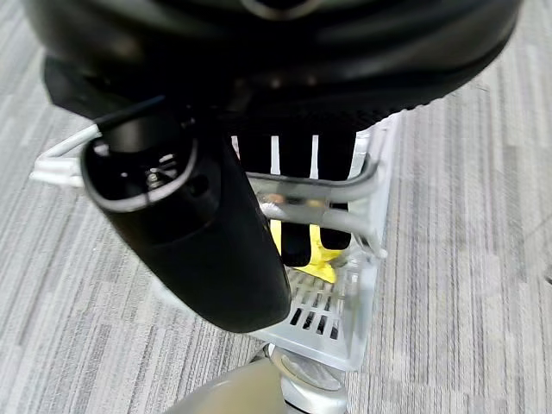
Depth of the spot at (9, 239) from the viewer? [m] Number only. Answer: 0.805
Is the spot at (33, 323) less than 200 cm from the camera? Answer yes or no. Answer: yes
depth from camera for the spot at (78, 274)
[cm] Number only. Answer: 71.7
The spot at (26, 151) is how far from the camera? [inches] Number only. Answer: 36.6
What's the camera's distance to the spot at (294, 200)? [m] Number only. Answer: 0.103
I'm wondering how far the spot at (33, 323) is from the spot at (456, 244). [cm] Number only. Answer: 108.3
